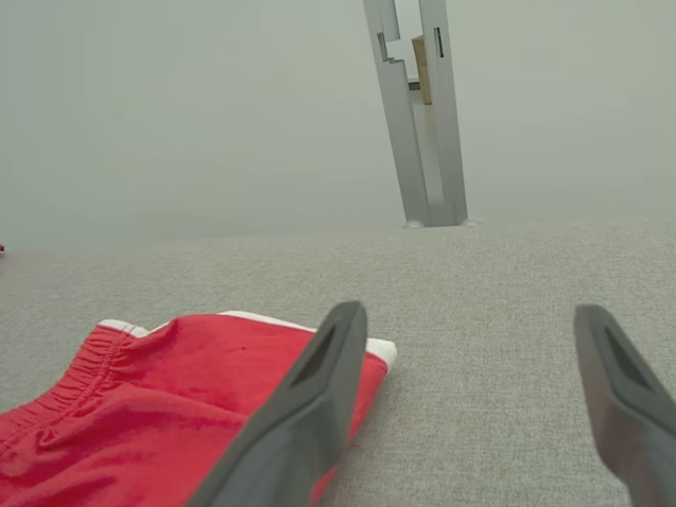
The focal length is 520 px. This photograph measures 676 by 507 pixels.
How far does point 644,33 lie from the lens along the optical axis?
568 millimetres

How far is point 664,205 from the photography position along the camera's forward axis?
65.3 cm

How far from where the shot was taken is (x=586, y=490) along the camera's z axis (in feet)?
0.639

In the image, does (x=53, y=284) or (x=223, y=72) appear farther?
(x=223, y=72)

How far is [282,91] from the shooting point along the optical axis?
75.4cm

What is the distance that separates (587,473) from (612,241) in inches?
8.55

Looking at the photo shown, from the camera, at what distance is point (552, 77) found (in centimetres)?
62.7

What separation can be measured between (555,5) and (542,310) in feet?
1.496

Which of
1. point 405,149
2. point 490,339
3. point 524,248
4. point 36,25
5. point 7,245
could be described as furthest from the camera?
point 7,245

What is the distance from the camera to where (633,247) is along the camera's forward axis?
351mm

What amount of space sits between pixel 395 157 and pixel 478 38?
0.196m

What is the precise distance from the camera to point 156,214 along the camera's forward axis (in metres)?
0.919

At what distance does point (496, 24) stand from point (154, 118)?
0.504 meters

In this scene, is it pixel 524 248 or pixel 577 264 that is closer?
pixel 577 264

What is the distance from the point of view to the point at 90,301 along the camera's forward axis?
1.472 ft

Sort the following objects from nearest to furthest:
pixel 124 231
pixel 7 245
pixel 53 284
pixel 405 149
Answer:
pixel 53 284
pixel 405 149
pixel 124 231
pixel 7 245

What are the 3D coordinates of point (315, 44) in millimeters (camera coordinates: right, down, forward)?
(-26, -271, 708)

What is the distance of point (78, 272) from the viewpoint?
524 mm

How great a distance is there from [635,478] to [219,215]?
2.800ft

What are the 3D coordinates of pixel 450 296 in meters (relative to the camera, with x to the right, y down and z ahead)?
(0.074, 0.029, 0.341)

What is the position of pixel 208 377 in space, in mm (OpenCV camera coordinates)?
(-58, 57, 256)

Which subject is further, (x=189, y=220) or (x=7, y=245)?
(x=7, y=245)

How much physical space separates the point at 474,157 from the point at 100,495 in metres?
0.610
